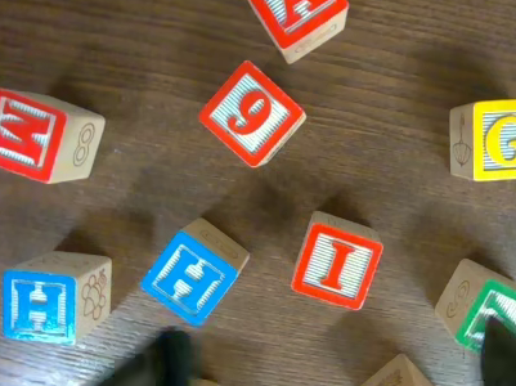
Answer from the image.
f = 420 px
end-effector offset to the yellow-faced cube at pixel [498, 129] = right 0.070 m, up 0.026 m and forward 0.087 m
the leaf-picture cube at pixel [481, 295] offset from gripper (L/R) = right 0.067 m
